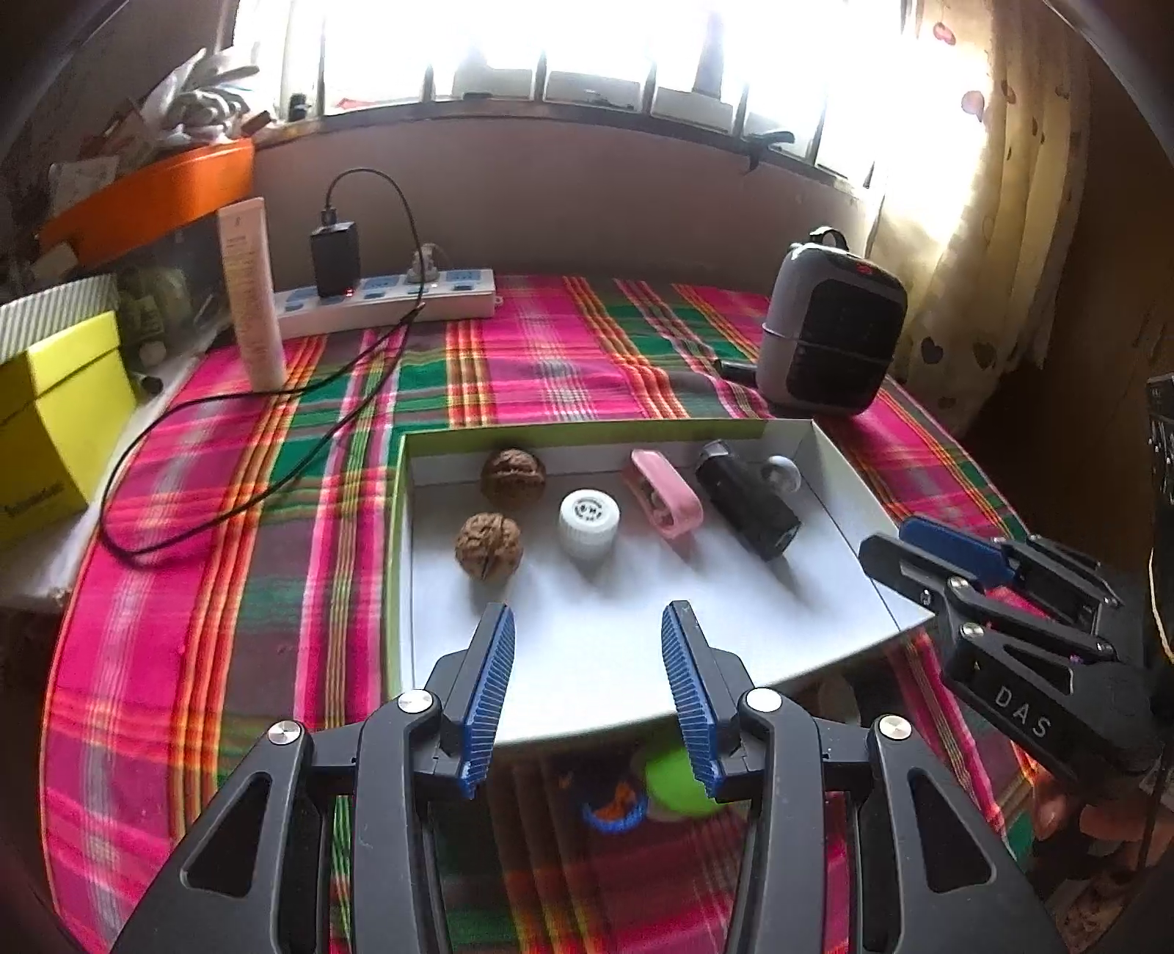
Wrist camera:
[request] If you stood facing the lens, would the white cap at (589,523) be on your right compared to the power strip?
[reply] no
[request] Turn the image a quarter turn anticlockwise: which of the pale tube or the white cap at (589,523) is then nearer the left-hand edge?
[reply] the pale tube
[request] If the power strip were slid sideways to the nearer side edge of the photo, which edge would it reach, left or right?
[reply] left
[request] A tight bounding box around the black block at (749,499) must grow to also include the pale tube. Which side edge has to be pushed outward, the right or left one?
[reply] left
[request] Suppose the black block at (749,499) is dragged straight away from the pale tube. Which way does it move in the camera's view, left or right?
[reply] right
